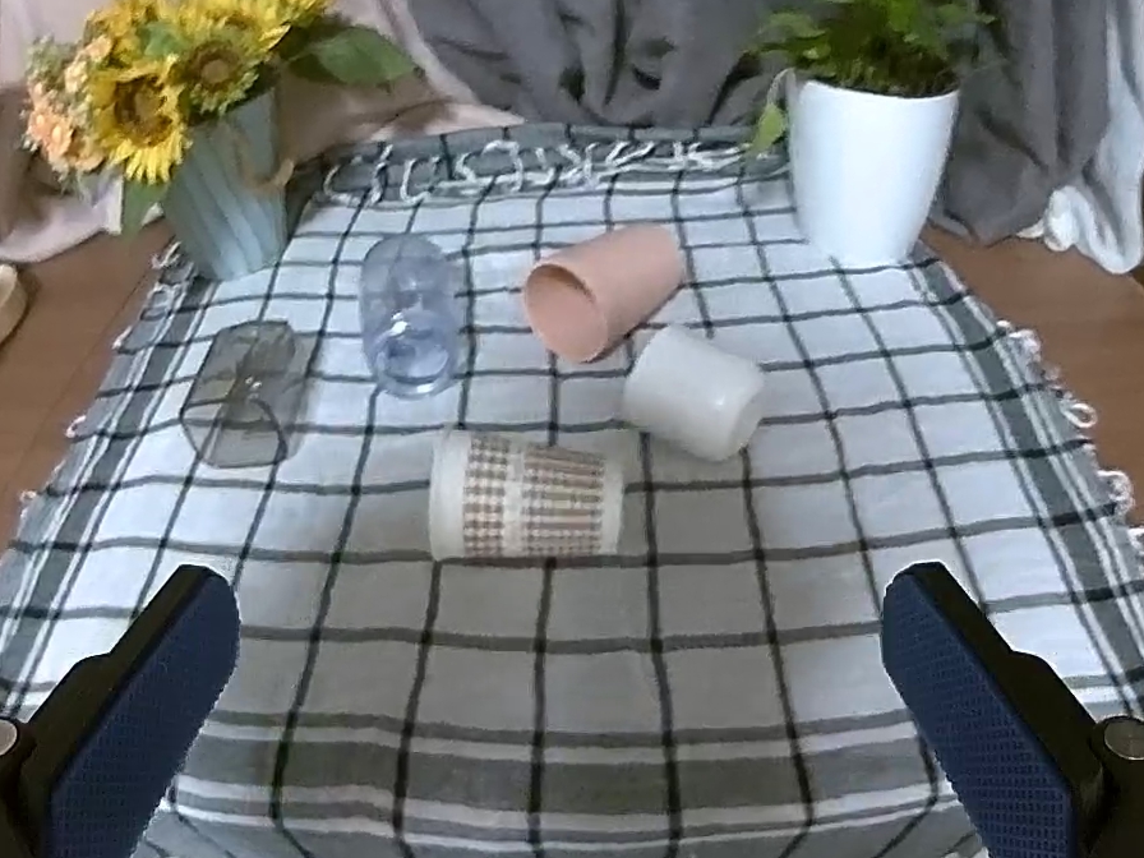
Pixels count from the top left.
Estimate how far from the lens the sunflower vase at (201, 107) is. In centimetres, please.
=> 50.4
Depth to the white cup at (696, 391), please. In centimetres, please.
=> 42.9
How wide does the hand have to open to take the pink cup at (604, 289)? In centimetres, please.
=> 6.9
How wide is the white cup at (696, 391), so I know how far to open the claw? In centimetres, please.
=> 7.7
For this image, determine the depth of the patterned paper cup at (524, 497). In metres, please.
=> 0.376
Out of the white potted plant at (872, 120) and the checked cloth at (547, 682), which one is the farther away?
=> white potted plant
